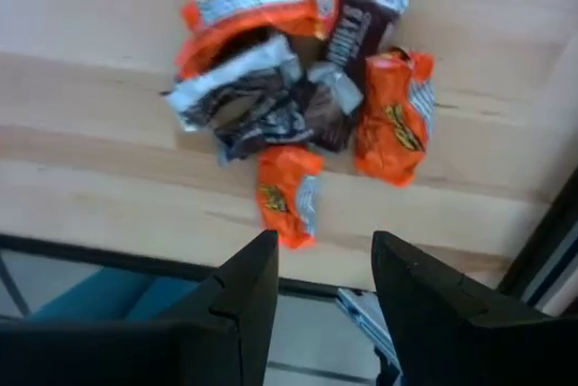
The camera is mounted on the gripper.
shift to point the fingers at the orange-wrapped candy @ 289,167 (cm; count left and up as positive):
[+1.7, +0.3]
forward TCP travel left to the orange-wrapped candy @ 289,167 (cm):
8.0
